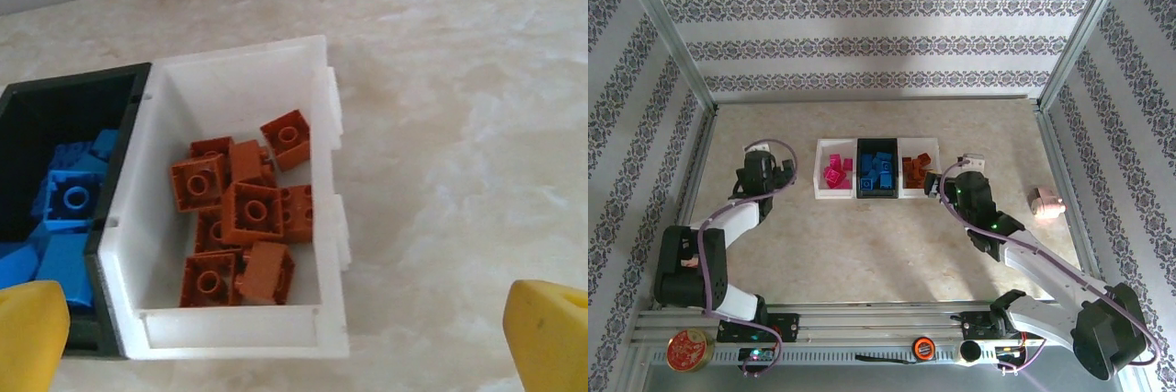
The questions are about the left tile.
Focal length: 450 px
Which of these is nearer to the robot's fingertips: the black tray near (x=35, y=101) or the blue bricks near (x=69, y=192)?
The blue bricks
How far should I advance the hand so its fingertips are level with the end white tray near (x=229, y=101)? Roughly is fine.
Around 235 mm
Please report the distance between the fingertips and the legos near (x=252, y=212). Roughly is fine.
Around 182 mm
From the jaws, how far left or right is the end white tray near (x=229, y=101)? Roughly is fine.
Left: 40 mm
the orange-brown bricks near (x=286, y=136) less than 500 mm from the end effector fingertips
Yes
